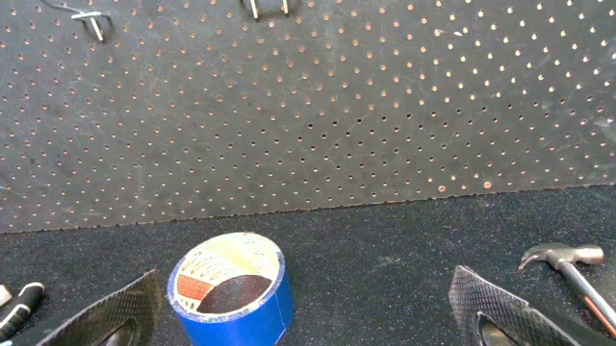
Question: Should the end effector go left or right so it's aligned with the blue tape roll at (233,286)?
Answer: left

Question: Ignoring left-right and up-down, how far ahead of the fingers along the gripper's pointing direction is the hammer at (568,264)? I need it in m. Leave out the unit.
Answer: 0.121

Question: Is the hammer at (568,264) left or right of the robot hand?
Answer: right

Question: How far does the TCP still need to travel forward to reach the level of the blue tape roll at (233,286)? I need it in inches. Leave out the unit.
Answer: 5.2

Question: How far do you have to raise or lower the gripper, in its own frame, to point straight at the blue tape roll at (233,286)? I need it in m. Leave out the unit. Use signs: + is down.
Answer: 0.154

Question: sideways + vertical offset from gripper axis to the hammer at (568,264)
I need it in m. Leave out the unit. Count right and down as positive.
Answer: 0.211, 0.110

